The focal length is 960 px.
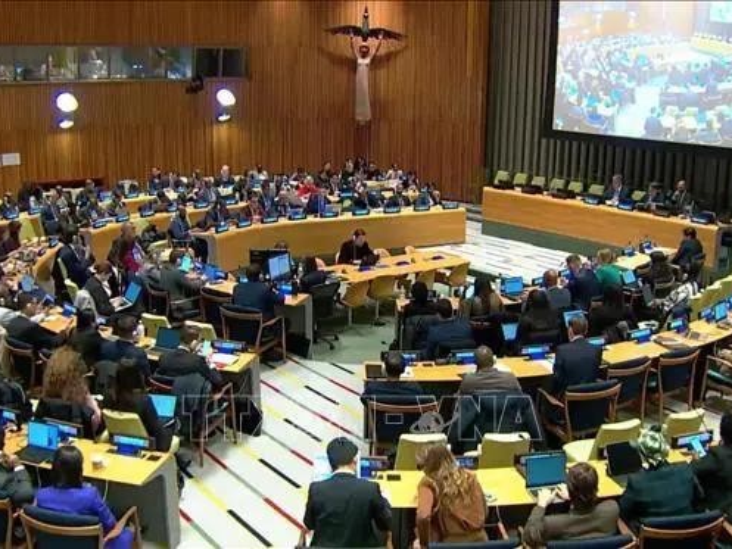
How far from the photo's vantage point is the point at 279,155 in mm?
25103

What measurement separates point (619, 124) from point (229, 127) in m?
9.66

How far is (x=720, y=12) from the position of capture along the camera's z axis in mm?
17676

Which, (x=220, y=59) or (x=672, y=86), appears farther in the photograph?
(x=220, y=59)

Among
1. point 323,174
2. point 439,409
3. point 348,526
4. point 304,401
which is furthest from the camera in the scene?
point 323,174

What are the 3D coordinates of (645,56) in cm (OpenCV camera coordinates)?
(565, -440, 1941)

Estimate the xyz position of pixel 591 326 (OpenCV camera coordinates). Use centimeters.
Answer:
(255, 58, 1086)

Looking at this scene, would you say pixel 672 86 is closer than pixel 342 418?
No

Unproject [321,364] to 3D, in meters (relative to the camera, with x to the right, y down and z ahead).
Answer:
(-0.56, 1.14, 12.15)

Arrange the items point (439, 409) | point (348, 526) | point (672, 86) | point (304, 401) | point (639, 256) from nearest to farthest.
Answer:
point (348, 526), point (439, 409), point (304, 401), point (639, 256), point (672, 86)

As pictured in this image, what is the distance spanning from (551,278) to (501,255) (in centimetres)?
668

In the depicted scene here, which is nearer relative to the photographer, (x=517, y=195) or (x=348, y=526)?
(x=348, y=526)

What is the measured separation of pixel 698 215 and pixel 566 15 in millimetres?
6439

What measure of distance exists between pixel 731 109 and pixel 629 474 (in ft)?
42.0

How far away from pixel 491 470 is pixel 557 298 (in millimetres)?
4982

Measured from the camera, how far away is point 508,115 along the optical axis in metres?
23.9

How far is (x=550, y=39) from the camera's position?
21.4 metres

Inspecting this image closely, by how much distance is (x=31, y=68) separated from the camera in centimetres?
2099

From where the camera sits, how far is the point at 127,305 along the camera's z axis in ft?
39.1

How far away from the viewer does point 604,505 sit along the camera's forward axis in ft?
19.5

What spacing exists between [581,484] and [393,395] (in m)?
2.87

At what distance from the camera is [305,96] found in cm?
2517

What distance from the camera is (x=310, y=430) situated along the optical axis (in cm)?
1004
